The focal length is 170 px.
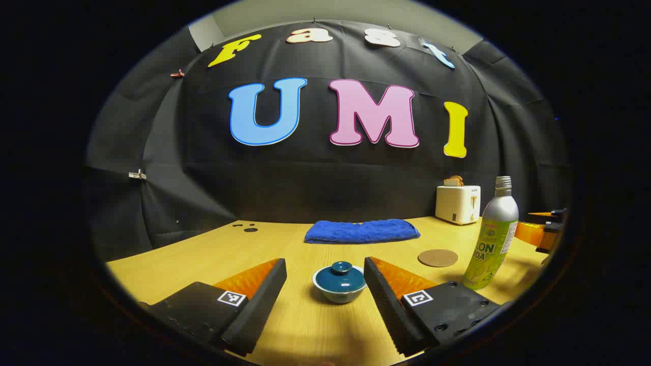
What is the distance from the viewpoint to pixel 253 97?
519mm

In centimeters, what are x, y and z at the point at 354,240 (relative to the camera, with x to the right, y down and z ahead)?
(8.7, 16.9, 42.8)

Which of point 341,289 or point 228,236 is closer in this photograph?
point 341,289

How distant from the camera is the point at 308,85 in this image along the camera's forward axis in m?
0.526

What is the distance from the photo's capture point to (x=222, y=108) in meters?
0.519

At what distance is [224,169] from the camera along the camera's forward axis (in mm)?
575

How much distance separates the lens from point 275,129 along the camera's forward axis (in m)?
0.543

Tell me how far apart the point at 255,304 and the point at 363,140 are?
59.5 centimetres

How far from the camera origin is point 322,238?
443 millimetres

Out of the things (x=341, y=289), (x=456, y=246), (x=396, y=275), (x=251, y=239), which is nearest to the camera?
(x=396, y=275)

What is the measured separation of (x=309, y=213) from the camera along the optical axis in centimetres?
62.8

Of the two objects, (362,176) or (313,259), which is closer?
(313,259)

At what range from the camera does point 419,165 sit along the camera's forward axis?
0.571 meters

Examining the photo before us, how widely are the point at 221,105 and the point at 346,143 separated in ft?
1.869

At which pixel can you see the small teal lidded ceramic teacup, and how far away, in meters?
(339, 282), 0.162 meters

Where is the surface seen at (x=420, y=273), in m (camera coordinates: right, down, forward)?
(0.177, 0.178, 0.218)

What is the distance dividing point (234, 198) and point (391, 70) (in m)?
0.957

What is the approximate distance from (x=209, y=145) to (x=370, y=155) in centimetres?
65.7

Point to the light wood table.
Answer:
(285, 325)
